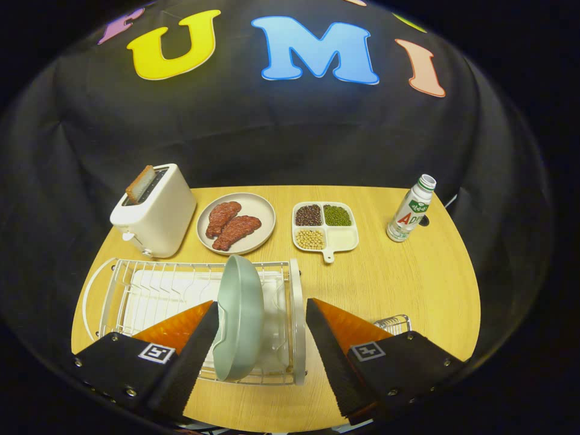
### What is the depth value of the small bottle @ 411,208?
Approx. 0.365 m

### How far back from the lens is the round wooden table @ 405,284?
Approx. 0.361 m

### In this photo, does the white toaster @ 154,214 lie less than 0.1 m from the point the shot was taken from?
No

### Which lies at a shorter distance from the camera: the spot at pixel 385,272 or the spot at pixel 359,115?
The spot at pixel 385,272

